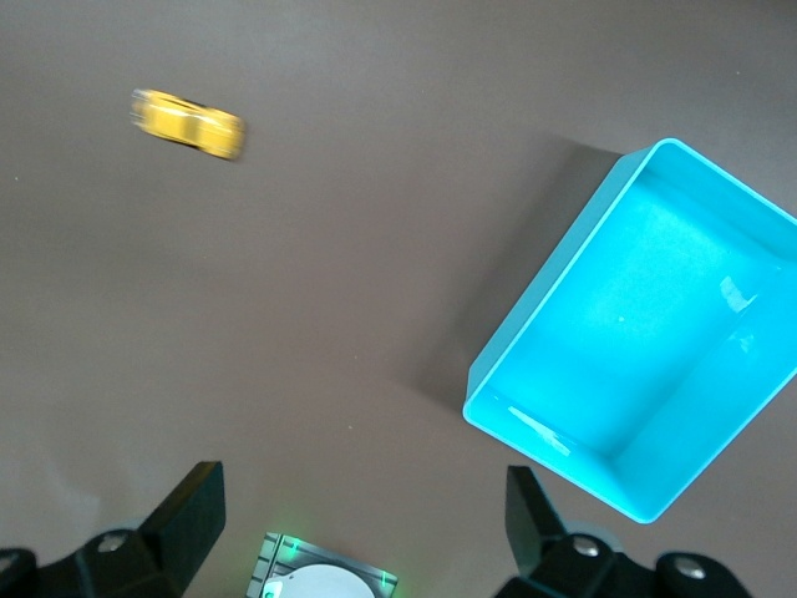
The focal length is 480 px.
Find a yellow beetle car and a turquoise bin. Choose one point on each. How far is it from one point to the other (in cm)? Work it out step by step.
Yellow beetle car: pixel (169, 117), depth ≈ 52.8 cm
Turquoise bin: pixel (645, 343), depth ≈ 55.8 cm
Offset across the image ≈ 59.6 cm
Depth offset = 55.8 − 52.8 = 3.0 cm
Total distance = √(offset across the image² + depth offset²) = √(59.6² + 3.0²) = 59.7 cm
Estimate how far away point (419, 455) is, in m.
0.617
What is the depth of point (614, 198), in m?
0.427
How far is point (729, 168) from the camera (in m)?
0.502
